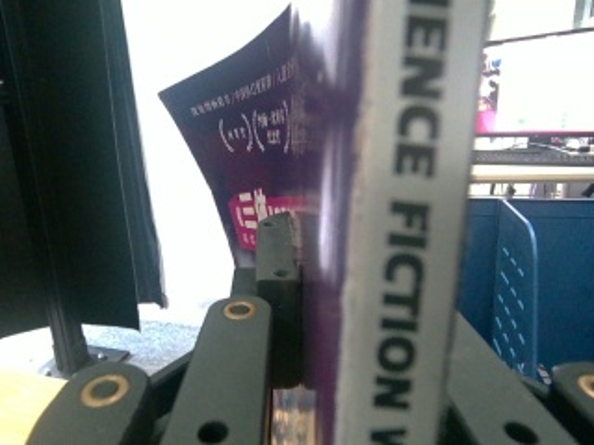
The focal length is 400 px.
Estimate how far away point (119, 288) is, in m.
1.528
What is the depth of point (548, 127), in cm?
155.9
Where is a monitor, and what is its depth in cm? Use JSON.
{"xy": [568, 82], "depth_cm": 148.0}
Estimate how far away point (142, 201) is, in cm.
189.3
